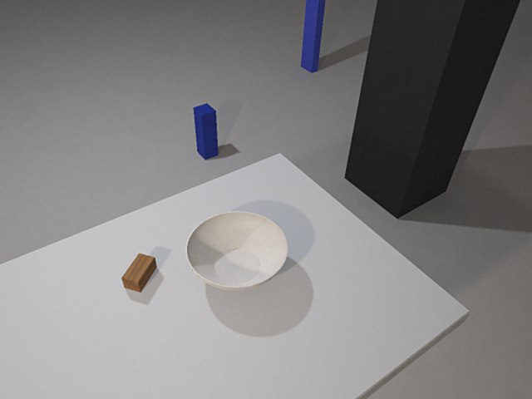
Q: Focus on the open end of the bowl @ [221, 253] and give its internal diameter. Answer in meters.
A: 0.159 m
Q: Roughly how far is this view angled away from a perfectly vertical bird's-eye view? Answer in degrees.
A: 48 degrees
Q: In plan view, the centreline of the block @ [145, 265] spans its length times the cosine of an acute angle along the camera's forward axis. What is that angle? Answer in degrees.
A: 16 degrees
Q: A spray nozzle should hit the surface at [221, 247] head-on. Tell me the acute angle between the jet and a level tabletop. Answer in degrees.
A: 57 degrees
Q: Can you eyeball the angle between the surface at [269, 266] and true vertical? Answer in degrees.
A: 51 degrees
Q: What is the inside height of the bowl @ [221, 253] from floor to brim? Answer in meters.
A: 0.047 m
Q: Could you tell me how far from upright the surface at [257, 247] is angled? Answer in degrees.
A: 55 degrees
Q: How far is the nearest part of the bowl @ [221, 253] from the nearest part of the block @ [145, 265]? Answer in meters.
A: 0.057 m
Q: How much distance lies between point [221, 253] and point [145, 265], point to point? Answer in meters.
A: 0.129 m
